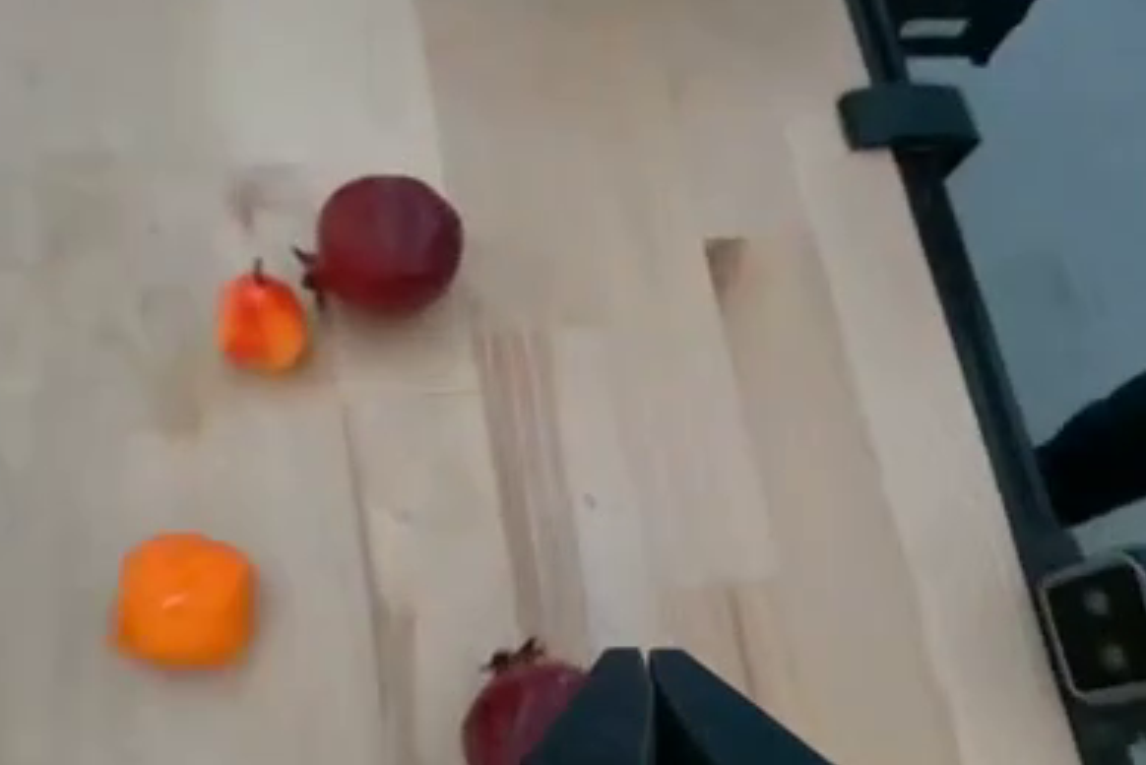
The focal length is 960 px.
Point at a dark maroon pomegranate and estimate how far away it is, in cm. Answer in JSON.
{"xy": [382, 267], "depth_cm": 30.3}
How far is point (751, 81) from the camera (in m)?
0.397
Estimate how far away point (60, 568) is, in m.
0.296
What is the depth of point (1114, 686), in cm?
30.6
